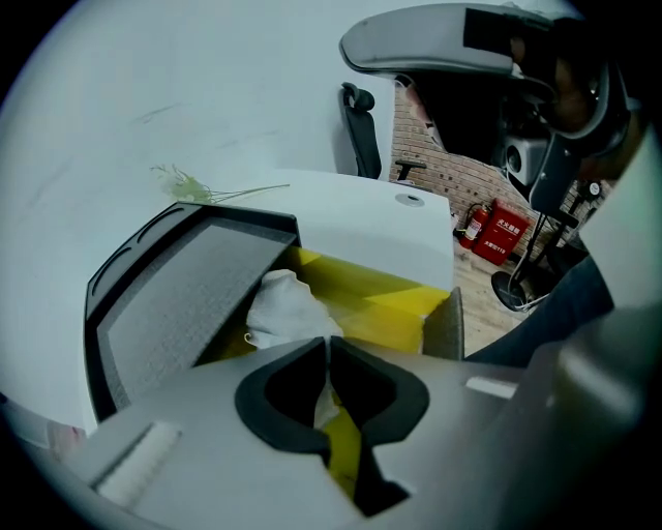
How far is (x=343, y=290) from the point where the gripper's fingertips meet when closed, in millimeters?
51

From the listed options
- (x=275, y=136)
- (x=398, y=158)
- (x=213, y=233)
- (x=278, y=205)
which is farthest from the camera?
(x=398, y=158)

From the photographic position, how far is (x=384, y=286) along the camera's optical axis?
0.128 m

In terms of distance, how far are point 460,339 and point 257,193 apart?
17.92 inches

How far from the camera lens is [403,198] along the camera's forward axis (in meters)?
0.309

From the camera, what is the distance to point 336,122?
0.728 metres

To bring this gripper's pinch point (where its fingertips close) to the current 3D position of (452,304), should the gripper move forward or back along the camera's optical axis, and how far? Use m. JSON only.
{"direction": "back", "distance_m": 0.020}

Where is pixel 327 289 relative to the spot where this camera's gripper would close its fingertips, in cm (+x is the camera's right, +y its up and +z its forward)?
(-1.0, 2.7, 4.8)

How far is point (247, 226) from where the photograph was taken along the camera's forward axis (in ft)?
0.492

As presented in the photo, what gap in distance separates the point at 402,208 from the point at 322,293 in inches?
9.31

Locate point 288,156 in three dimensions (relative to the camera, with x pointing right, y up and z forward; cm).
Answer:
(-17.3, 45.4, 57.4)

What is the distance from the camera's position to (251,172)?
0.469m

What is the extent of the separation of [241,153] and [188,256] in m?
0.473

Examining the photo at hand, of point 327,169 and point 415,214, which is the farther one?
point 327,169

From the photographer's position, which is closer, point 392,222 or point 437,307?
point 437,307

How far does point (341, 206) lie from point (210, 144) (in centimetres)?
42.5

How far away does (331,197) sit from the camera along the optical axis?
31.6 centimetres

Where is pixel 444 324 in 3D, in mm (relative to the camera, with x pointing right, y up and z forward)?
(82, -43, 92)

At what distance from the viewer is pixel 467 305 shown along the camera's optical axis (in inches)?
32.28

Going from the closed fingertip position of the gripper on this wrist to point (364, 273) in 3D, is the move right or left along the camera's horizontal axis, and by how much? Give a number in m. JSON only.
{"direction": "right", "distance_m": 0.022}

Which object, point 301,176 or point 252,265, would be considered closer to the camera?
point 252,265

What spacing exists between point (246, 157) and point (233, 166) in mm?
59

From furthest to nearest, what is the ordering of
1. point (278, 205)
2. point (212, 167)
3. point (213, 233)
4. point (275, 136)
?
point (275, 136) → point (212, 167) → point (278, 205) → point (213, 233)

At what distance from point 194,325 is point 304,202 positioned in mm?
284

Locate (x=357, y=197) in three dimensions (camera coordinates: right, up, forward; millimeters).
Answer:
(60, 142, 313)

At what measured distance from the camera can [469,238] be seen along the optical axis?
1.127m

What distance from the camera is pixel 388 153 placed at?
48.22 inches
